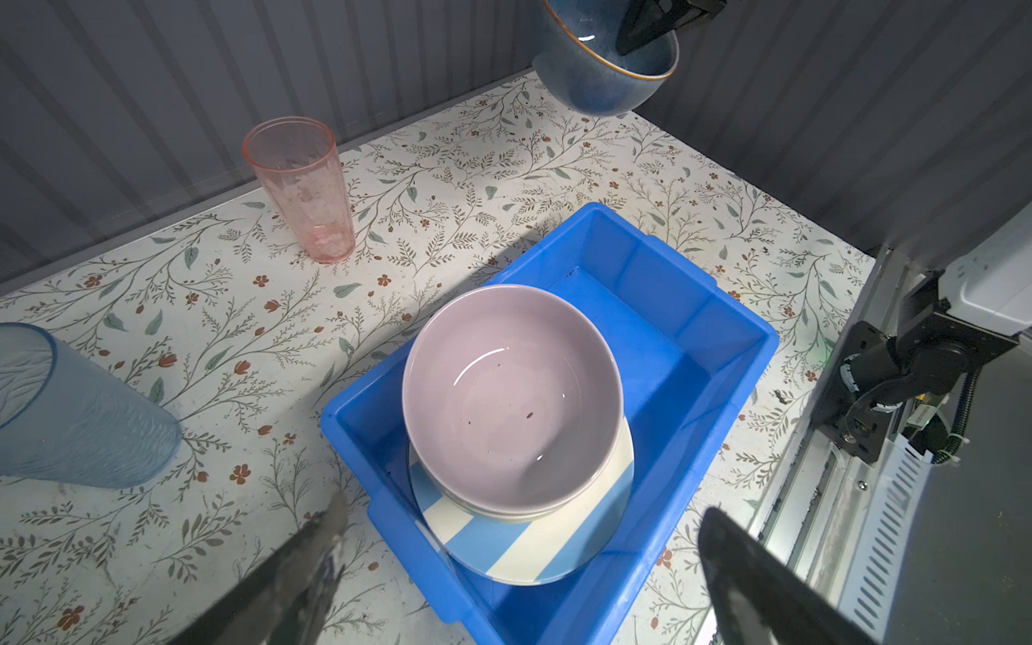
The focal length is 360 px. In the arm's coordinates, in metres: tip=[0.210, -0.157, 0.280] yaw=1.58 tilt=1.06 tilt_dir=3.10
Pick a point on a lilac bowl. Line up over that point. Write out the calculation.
Lilac bowl: pixel (510, 386)
Where the gripper would land: (488, 565)
Offset right in the image ~ 0.014 m
Offset up in the image ~ 0.118 m
Image right, in the arm's axes = (cos(yaw), sin(yaw)) = (cos(1.58), sin(1.58)) = (-0.009, 1.000)
Image up, in the arm's axes = (-sin(yaw), cos(yaw)) = (-1.000, -0.009)
Move = offset right * image right + offset up * image up = 0.014 * (-0.009, 1.000) + 0.118 * (-1.000, -0.009) = (-0.118, 0.013) m
New position = tip + move = (0.210, -0.157) + (-0.118, 0.013) = (0.092, -0.144) m
Distance to move = sqrt((-0.118)**2 + 0.013**2) = 0.119 m
Lined up to begin with (within 0.02 m)? 0.119 >= 0.02, so no
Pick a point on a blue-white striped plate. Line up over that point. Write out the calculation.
Blue-white striped plate: pixel (521, 554)
Where the gripper would land: (488, 565)
Offset right in the image ~ 0.026 m
Offset up in the image ~ 0.007 m
Image right, in the arm's axes = (cos(yaw), sin(yaw)) = (cos(1.58), sin(1.58)) = (-0.009, 1.000)
Image up, in the arm's axes = (-sin(yaw), cos(yaw)) = (-1.000, -0.009)
Move = offset right * image right + offset up * image up = 0.026 * (-0.009, 1.000) + 0.007 * (-1.000, -0.009) = (-0.007, 0.026) m
New position = tip + move = (0.210, -0.157) + (-0.007, 0.026) = (0.203, -0.131) m
Distance to move = sqrt((-0.007)**2 + 0.026**2) = 0.027 m
Lined up to begin with (within 0.02 m)? 0.027 >= 0.02, so no
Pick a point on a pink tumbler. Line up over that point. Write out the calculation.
Pink tumbler: pixel (288, 146)
Where the gripper would land: (488, 565)
Offset right in the image ~ -0.230 m
Offset up in the image ~ 0.358 m
Image right, in the arm's axes = (cos(yaw), sin(yaw)) = (cos(1.58), sin(1.58)) = (-0.009, 1.000)
Image up, in the arm's axes = (-sin(yaw), cos(yaw)) = (-1.000, -0.009)
Move = offset right * image right + offset up * image up = -0.230 * (-0.009, 1.000) + 0.358 * (-1.000, -0.009) = (-0.356, -0.233) m
New position = tip + move = (0.210, -0.157) + (-0.356, -0.233) = (-0.146, -0.390) m
Distance to move = sqrt((-0.356)**2 + (-0.233)**2) = 0.425 m
Lined up to begin with (within 0.02 m)? 0.425 >= 0.02, so no
